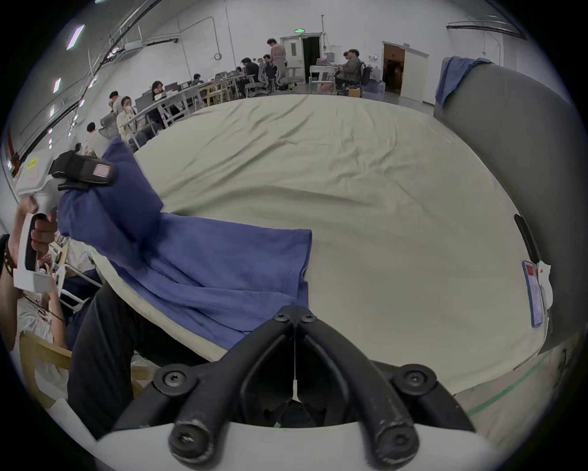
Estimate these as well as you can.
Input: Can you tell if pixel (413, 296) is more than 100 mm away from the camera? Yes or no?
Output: Yes.
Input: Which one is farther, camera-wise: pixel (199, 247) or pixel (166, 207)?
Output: Pixel (166, 207).
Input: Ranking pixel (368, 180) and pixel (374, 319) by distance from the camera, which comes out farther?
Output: Pixel (368, 180).
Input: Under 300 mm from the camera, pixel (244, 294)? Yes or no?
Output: Yes.
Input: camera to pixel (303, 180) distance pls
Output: 324 mm.
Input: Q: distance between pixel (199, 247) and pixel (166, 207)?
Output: 200 mm.
